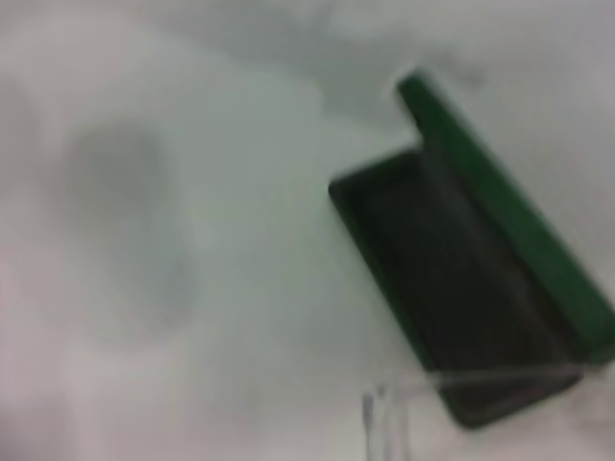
[request] Quick one: point (192, 152) or the case seen at (471, 289), which is farther out from the camera?
[reply] point (192, 152)
[request] If you measured straight from the case seen at (471, 289) to point (274, 115) with a ruler, what would you get? (in millimetres) Number only.
[reply] 187
[request] Can you see whether point (133, 79) or point (366, 354) is farther from the camera?
[reply] point (133, 79)
[request] For point (274, 115) and point (112, 329), whose distance to the camera is larger?
[reply] point (274, 115)
[request] Depth of point (516, 19) from the viewer? (in millimetres) Number only.
[reply] 436
[request] How far back from the lens is point (235, 278)? (in millimetres) Number only.
[reply] 347
